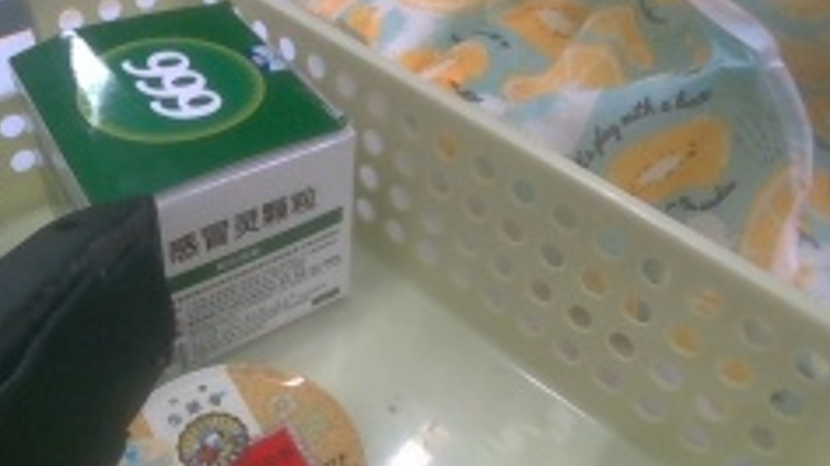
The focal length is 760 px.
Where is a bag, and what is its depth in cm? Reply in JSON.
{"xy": [824, 71], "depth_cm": 34.6}
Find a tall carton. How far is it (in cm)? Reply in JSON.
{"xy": [180, 117], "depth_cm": 21.8}
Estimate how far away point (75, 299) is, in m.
0.071
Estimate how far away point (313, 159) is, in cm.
22.2
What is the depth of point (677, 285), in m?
0.206
